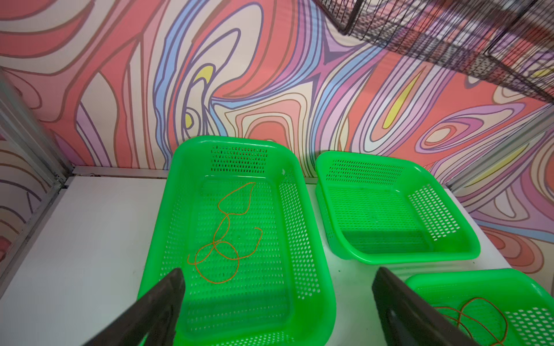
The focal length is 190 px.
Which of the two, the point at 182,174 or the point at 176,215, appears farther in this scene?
the point at 182,174

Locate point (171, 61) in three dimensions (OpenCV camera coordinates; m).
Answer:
(-0.182, -0.172, 0.329)

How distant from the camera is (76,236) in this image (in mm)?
342

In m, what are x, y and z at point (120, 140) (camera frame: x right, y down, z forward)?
(-0.339, -0.058, 0.414)

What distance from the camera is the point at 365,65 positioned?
389 millimetres

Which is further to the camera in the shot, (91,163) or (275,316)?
(91,163)

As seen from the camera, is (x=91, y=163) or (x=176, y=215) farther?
(x=91, y=163)

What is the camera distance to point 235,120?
426 mm

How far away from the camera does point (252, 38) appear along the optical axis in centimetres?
32.6

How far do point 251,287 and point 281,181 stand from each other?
0.749 ft

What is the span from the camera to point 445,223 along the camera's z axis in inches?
19.90

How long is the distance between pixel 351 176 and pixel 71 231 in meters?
0.630

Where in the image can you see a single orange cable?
(214, 243)

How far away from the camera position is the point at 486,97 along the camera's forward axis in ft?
1.603

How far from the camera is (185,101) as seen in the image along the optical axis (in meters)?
0.380

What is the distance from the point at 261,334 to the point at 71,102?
0.496 meters

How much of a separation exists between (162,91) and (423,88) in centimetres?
55.9

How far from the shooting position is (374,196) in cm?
58.4
